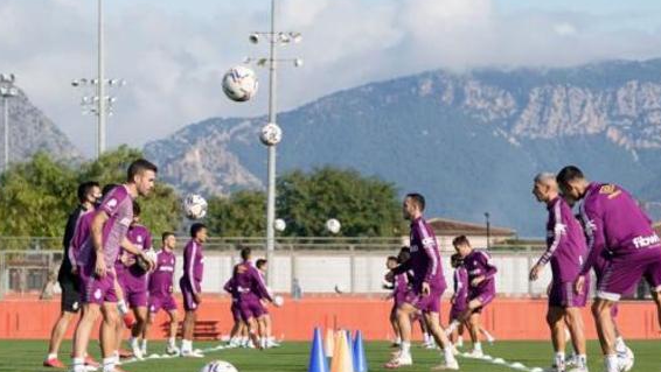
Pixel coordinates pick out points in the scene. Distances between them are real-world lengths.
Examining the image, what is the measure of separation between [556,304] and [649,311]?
29333 mm

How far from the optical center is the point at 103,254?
1613cm

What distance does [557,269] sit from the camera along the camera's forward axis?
19798mm

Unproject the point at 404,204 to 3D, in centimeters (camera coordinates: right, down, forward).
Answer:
(89, 22, 2153)

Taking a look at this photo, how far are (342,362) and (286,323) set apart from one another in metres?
28.9

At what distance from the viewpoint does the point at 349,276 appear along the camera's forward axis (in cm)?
6088

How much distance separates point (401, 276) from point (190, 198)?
768cm

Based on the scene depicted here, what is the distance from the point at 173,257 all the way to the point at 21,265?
2011cm

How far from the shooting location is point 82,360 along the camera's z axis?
54.5 ft

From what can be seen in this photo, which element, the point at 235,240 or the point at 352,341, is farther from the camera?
the point at 235,240

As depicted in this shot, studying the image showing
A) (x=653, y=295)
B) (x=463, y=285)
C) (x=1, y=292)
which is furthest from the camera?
(x=1, y=292)

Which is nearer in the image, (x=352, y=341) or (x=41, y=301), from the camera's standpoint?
(x=352, y=341)

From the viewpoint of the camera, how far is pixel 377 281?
200ft

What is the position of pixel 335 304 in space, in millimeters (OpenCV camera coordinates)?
(137, 3104, 46969)

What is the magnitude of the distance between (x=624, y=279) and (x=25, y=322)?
31.0 meters

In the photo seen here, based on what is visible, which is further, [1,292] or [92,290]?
[1,292]

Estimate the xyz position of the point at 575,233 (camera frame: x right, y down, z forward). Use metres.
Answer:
(2.73, 0.53, 20.12)

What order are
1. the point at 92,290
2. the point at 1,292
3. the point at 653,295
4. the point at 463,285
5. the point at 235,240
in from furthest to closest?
the point at 235,240, the point at 1,292, the point at 463,285, the point at 653,295, the point at 92,290

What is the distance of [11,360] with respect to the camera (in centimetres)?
2526

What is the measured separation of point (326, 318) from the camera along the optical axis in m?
46.7

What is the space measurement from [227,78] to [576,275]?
25081 millimetres

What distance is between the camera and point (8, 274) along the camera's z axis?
168 feet

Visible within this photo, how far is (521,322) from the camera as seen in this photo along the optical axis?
155 feet
